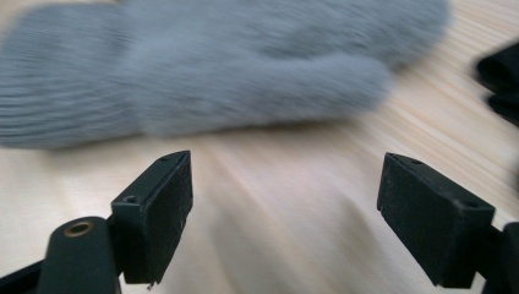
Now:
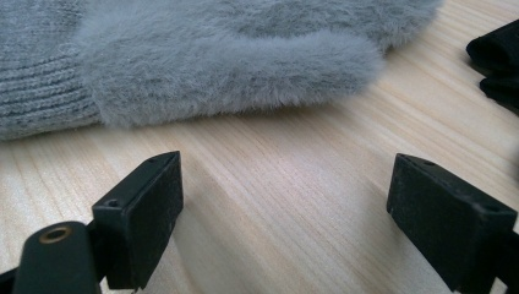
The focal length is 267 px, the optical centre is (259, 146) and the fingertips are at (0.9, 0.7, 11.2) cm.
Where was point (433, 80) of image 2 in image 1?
[443, 95]
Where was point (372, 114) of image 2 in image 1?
[384, 127]
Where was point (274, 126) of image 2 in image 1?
[294, 137]
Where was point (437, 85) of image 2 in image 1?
[446, 99]
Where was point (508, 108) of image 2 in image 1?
[511, 121]
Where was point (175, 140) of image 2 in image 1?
[207, 149]
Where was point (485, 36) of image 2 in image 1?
[493, 56]
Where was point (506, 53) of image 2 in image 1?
[509, 72]
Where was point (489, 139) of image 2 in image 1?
[490, 149]
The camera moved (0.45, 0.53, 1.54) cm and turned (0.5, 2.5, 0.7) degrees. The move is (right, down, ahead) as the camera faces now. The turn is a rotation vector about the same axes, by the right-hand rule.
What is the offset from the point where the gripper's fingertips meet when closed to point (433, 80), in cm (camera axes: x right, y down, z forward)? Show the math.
Match in image 1: (443, 95)
Lens distortion: small
Corrected for the turn = (443, 95) rotated by (-0.5, -2.5, -0.7) degrees = (425, 97)
Parallax in y = 97 - 80 = 17 px
Pixels from centre = 97 - 146 = -49 px
Depth = (focal length · move down - pixels from centre · move ahead) / parallax = (267 · 0.53 - (-49) · 1.54) / 17 = (141.51 - (-75.46)) / 17 = 216.97 / 17 = 12.8 cm
Right of the camera ≈ 8.5 cm
Down from the camera ≈ -3.2 cm
Offset = (right, down, depth) - fingertips = (8.5, -3.2, 12.8) - (0.9, 0.7, 11.2) = (7.6, -3.9, 1.6) cm
Is that point where the fingertips would close? no
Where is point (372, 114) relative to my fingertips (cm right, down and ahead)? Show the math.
Match in image 1: (384, 127)
Lens distortion: small
Corrected for the turn = (384, 127) rotated by (-0.5, -2.5, -0.7) degrees = (370, 128)
Parallax in y = 128 - 114 = 14 px
Pixels from centre = 128 - 146 = -18 px
Depth = (focal length · move down - pixels from centre · move ahead) / parallax = (267 · 0.53 - (-18) · 1.54) / 14 = (141.51 - (-27.72)) / 14 = 169.23 / 14 = 12.1 cm
Right of the camera = (x - centre x) · depth / focal length = (372 - 259) · 12.1 / 267 = 5.1 cm
Down from the camera = (y - centre y) · depth / focal length = (114 - 146) · 12.1 / 267 = -1.5 cm
Offset = (right, down, depth) - fingertips = (5.1, -1.5, 12.1) - (0.9, 0.7, 11.2) = (4.2, -2.2, 0.9) cm
Is that point where the fingertips would close? maybe
